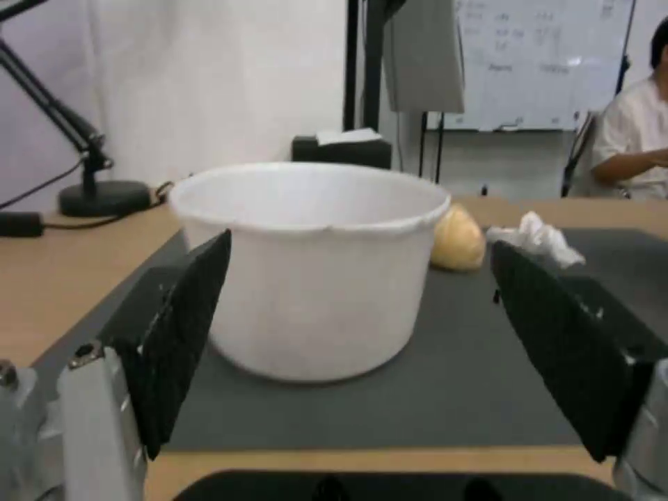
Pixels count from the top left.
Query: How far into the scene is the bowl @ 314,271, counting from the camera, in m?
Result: 0.21
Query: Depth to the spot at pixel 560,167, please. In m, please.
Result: 3.07
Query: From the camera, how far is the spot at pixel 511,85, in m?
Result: 2.74
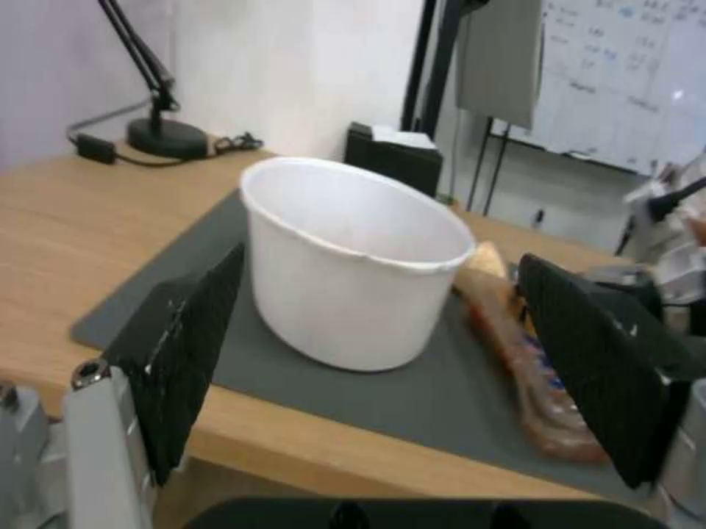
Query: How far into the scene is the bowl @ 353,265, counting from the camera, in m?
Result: 0.27
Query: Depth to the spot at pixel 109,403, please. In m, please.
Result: 0.07
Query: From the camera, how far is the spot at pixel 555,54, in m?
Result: 2.55
